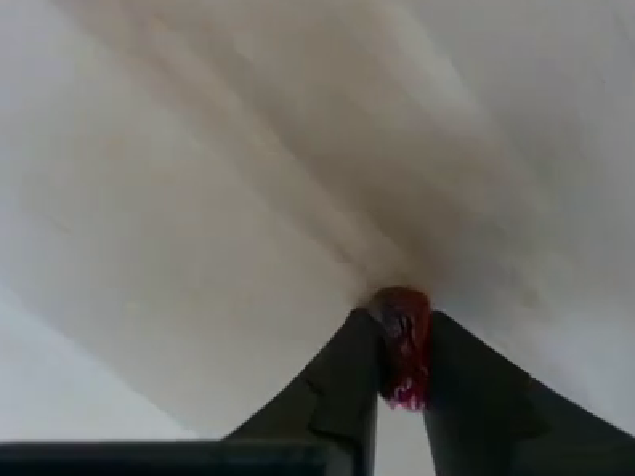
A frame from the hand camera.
In this picture, how far from the camera is point <614, 85>?
[A] 95 mm
[B] 45 mm
[A]
Point <550, 68> vs point <4, 414>: is the first one farther from the camera?
[A] No
[B] Yes
[A]
Estimate the true distance between point <550, 68> and point <611, 180>.
[A] 27 mm
[B] 6 mm
[C] 56 mm
[D] 13 mm
[A]
Q: distance between point <452, 257> and point <180, 236>?
[A] 109 mm
[B] 55 mm
[C] 27 mm
[B]
camera to point <478, 321> distance pls
[A] 25 mm
[B] 12 mm
[C] 53 mm
[D] 112 mm
[D]
How far off is point <4, 414> from point <478, 321>?
[A] 192 mm
[B] 104 mm
[B]
Checking: how far is point <611, 180> from my camera right now?
[A] 201 mm
[B] 102 mm
[C] 51 mm
[B]
Estimate the camera's range to point <452, 257>.
[A] 106 mm
[B] 63 mm
[C] 37 mm
[D] 180 mm
[A]
